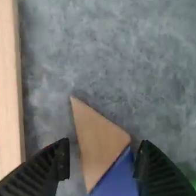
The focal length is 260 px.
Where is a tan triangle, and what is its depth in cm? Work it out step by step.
Location: (96, 132)
Endpoints: (79, 145), (130, 136)
Span in pixels = sqrt((130 - 79)^2 + (145 - 136)^2) = 52 px
Physical span: about 2.3 cm
Distance = focal length * physical span / span in pixels = 260 * 2.3 / 52 = 11.5 cm
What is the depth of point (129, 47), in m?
0.114
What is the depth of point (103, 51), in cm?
11.5
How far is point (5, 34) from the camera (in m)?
0.105
